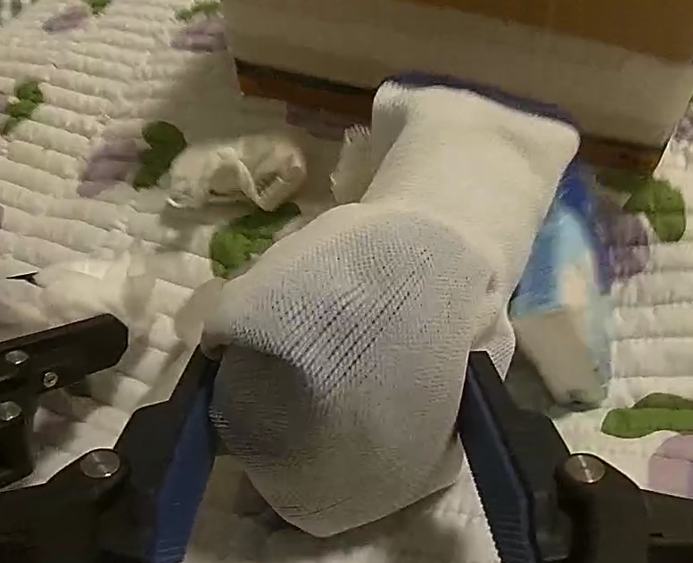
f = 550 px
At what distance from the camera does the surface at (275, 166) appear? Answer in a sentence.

From the lens, the surface at (275, 166) is about 0.211 meters away.

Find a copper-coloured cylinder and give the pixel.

I don't see the copper-coloured cylinder anywhere in the frame.

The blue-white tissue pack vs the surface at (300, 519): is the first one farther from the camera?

yes

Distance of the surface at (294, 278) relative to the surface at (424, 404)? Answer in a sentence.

In the real scene, the surface at (424, 404) and the surface at (294, 278) are separated by 0.035 meters, point to point.

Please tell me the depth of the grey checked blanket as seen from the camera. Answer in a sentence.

I don't see a grey checked blanket.

